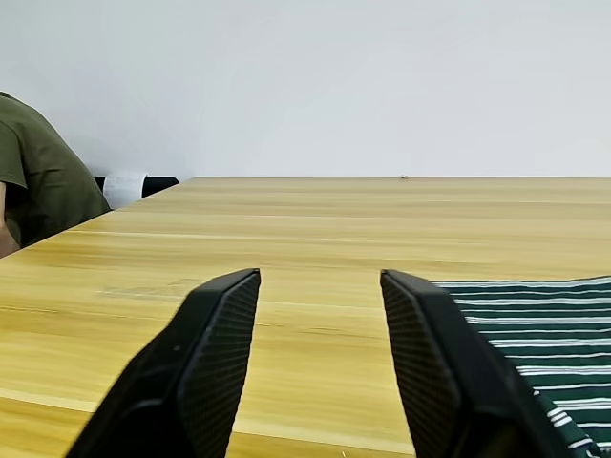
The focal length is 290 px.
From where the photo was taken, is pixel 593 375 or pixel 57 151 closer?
pixel 593 375

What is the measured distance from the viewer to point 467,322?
65mm

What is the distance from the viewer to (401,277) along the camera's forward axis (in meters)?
0.09

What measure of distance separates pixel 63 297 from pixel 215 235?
0.24 metres

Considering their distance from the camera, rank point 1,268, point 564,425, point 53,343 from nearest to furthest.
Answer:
point 564,425
point 53,343
point 1,268

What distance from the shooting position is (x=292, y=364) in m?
0.28

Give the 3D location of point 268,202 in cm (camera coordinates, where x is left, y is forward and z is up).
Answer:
(10.2, 70.8, 10.8)

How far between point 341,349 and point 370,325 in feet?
0.16

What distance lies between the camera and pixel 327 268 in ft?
1.42

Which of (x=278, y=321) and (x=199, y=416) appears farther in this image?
(x=278, y=321)

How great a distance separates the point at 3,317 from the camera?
340 millimetres

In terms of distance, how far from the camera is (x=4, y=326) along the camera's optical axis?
325mm

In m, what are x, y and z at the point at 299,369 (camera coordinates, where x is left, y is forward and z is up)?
(0.010, 0.271, -0.115)

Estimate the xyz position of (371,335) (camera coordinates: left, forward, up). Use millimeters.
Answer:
(-65, 306, -94)

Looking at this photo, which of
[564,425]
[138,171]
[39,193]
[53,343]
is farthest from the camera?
[138,171]

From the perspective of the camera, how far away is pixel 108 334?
0.31 meters

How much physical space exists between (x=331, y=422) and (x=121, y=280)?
0.35 m

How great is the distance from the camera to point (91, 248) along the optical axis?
19.96 inches

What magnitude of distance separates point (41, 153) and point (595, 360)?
102.1 centimetres

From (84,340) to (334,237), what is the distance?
0.38 meters

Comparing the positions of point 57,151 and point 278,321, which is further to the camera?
point 57,151

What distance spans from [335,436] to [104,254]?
18.51 inches

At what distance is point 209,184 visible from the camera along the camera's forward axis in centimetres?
86.6
